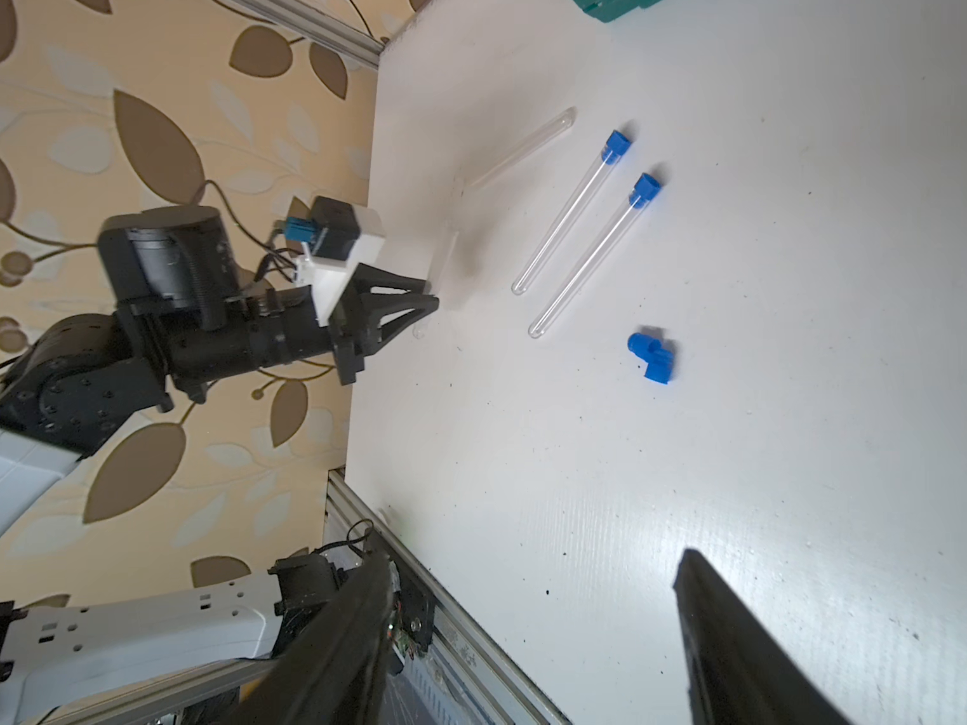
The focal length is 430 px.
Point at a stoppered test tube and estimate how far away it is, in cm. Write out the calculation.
Pixel: (618, 144)
Endpoints: (518, 294), (623, 135)
Span in pixels = √((623 - 518)² + (294 - 135)²) = 191 px
Actual span ≈ 15.6 cm
Depth = focal length × actual span / span in pixels = 430 × 15.6 / 191 = 35.1 cm
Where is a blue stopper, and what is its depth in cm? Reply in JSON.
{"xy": [647, 186], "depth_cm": 29.8}
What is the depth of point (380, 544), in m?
0.595
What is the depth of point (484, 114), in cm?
47.3
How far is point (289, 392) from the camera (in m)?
0.732
